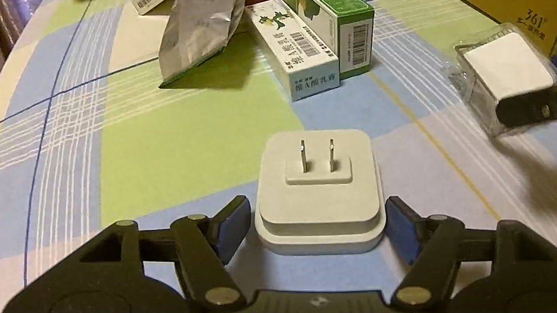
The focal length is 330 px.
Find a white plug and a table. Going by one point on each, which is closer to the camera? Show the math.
White plug: at (319, 191), depth ≈ 14.1 cm
Table: at (84, 151), depth ≈ 20.2 cm
Comparison: 14.1 < 20.2
Answer: white plug
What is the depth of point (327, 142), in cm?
15.9
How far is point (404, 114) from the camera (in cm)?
22.0
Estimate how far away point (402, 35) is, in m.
0.290
